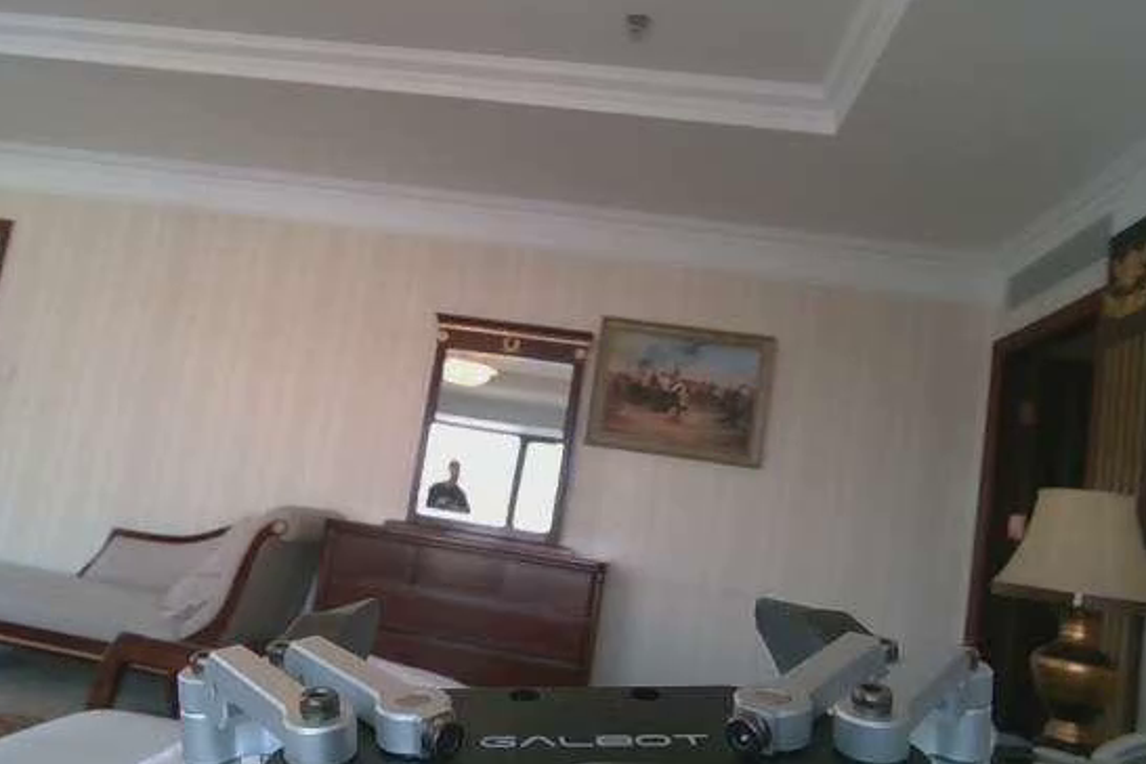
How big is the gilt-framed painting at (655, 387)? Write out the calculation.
Actual size ≈ 76.7 cm
Endpoints: (595, 379), (766, 402)
Apparent size = √((766 − 595)² + (402 − 379)²) = 173 px
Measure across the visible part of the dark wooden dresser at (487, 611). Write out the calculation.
Actual size ≈ 109.7 cm
Endpoints: (320, 586), (594, 628)
Apparent size = √((594 − 320)² + (628 − 586)²) = 277 px
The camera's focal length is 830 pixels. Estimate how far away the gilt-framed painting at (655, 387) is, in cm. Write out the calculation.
Distance = focal length × actual size ÷ apparent size = 830 × 76.7 ÷ 173 = 368.0 cm
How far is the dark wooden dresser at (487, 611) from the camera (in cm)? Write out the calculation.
Distance = focal length × actual size ÷ apparent size = 830 × 109.7 ÷ 277 = 328.7 cm
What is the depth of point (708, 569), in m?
3.623
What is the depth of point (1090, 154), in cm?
275.9
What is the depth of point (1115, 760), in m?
1.967
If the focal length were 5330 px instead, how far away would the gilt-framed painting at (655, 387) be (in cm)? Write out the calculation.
Distance = focal length × actual size ÷ apparent size = 5330 × 76.7 ÷ 173 = 2363.1 cm
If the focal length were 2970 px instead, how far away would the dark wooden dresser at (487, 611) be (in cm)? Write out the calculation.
Distance = focal length × actual size ÷ apparent size = 2970 × 109.7 ÷ 277 = 1176.2 cm
